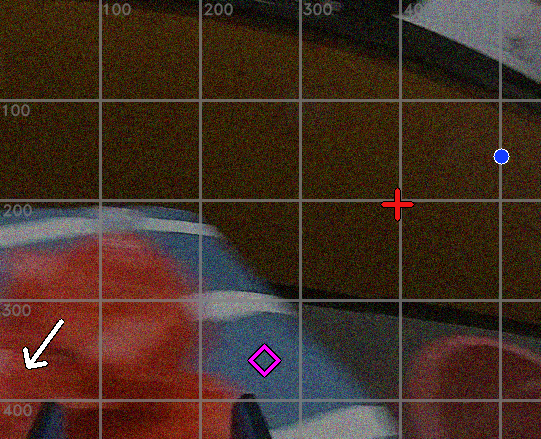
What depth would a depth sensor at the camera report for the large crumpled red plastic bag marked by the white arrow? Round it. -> 17 cm
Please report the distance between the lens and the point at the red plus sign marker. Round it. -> 125 cm
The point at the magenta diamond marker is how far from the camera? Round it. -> 32 cm
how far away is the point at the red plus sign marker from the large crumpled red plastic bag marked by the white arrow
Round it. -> 117 cm
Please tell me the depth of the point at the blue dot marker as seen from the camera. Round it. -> 123 cm
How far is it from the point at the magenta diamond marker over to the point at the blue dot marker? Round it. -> 116 cm
